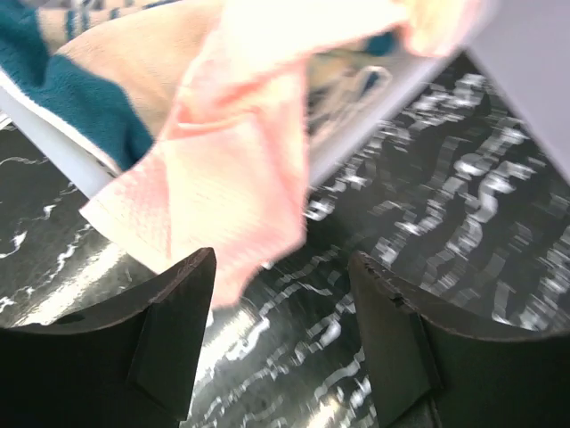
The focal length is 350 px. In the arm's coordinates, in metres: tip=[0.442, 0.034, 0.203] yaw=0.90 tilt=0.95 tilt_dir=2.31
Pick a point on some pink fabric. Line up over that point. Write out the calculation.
Pink fabric: pixel (218, 183)
Going straight down, the gripper lands at: (260, 255)
Error right in the picture ≈ -0.025 m
Error up in the picture ≈ 0.044 m
Picture right, in the arm's axes = (cos(yaw), sin(yaw)) = (cos(0.90), sin(0.90)) = (0.622, 0.783)
Picture up, in the arm's axes = (-sin(yaw), cos(yaw)) = (-0.783, 0.622)
Move = error right * picture right + error up * picture up = -0.025 * (0.622, 0.783) + 0.044 * (-0.783, 0.622) = (-0.050, 0.008) m
Goal = tip + move = (0.442, 0.034) + (-0.050, 0.008) = (0.392, 0.042) m
Length of the move = sqrt((-0.050)^2 + 0.008^2) = 0.051 m
Already lined up (within 0.02 m)? 0.051 >= 0.02, so no
